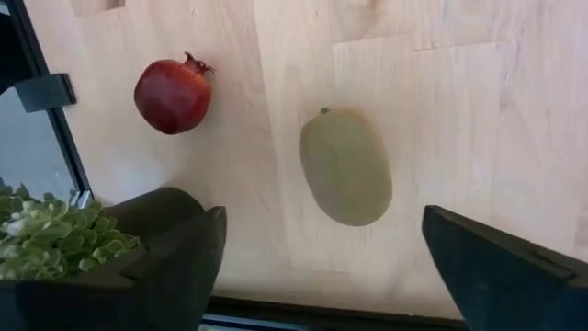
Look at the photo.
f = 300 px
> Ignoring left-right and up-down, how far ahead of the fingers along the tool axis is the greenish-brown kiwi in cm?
5.4 cm more.
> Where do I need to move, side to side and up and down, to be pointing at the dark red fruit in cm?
Shift it 8.5 cm to the left and 3.3 cm up.
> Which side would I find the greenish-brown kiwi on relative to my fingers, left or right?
I'm going with right.
